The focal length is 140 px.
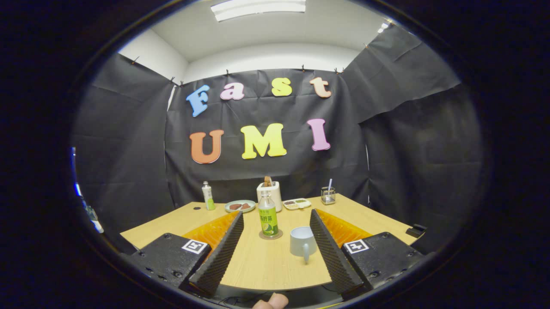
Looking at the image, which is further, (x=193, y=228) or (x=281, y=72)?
(x=281, y=72)

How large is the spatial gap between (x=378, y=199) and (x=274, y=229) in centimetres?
95.9

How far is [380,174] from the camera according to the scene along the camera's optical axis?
0.878 m

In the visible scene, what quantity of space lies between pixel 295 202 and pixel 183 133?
3.686 ft

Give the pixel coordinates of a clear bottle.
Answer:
[267,216]

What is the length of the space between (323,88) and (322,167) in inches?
34.47

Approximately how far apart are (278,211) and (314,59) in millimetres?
1836

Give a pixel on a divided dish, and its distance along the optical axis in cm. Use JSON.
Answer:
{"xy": [297, 204], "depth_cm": 76.4}

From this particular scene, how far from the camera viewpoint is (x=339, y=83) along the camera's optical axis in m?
1.145

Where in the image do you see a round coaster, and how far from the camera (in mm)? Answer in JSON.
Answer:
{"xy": [278, 234], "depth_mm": 443}

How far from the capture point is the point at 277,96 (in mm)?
1109

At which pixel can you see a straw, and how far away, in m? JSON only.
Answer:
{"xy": [330, 183], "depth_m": 0.799}

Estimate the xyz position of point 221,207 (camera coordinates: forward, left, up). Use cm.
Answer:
(81.7, 38.2, -38.6)

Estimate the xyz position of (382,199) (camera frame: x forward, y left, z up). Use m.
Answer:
(0.832, -0.836, -0.394)

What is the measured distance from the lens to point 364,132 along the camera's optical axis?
3.391ft

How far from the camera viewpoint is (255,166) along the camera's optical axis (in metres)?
1.023

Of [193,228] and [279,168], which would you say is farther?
[279,168]

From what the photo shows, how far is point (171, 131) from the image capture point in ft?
3.099

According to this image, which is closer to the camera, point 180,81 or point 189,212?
point 189,212

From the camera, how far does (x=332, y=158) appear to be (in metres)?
1.059

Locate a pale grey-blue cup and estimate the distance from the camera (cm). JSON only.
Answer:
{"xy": [302, 241], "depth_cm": 29.0}

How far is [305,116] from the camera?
3.598 feet

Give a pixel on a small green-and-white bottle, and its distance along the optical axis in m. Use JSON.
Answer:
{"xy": [208, 196], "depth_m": 0.759}
